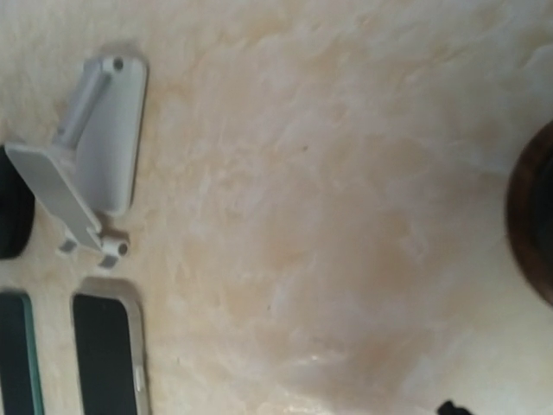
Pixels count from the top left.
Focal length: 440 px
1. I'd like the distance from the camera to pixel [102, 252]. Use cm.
roughly 30.1 centimeters
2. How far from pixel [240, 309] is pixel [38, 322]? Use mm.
roughly 232 millimeters
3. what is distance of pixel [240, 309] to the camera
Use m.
roughly 0.249 meters
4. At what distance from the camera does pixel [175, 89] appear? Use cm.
roughly 27.8 centimeters
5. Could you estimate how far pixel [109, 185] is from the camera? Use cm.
roughly 30.5 centimeters
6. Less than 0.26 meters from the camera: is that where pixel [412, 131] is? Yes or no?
yes
